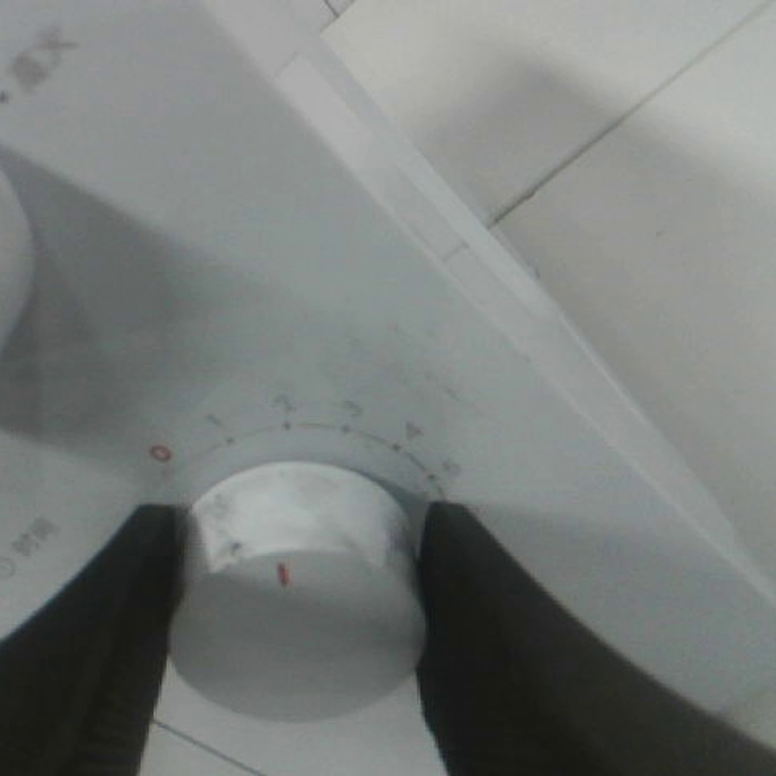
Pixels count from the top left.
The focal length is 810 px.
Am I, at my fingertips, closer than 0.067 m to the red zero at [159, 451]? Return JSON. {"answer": true}
